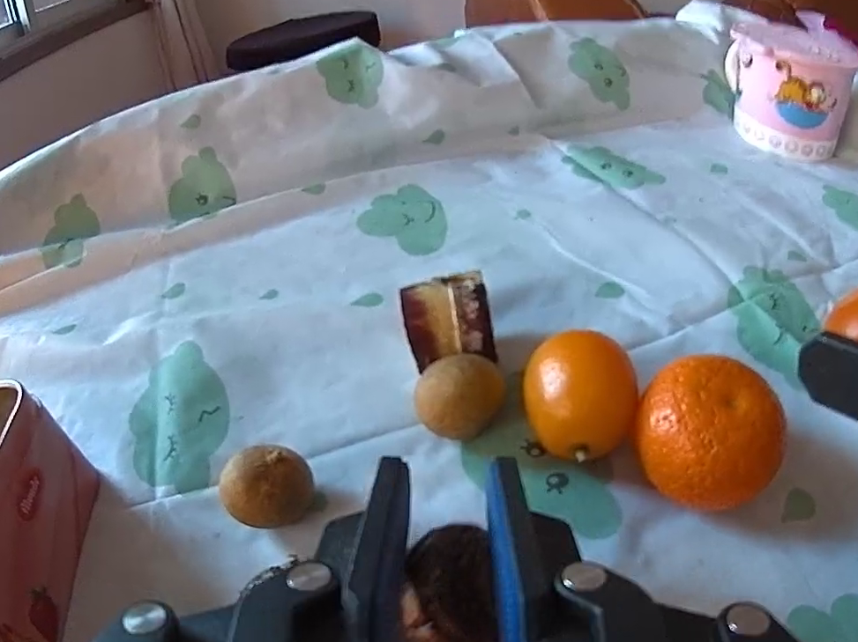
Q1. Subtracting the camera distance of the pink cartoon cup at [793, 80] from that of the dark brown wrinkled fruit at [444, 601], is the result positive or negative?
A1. Negative

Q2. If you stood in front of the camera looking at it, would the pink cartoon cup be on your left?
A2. Yes

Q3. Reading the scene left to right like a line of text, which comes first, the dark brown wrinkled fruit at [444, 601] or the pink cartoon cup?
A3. The dark brown wrinkled fruit

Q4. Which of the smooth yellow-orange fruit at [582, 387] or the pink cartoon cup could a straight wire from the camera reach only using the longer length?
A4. The pink cartoon cup

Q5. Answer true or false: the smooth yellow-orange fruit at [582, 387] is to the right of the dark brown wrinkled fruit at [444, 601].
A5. True

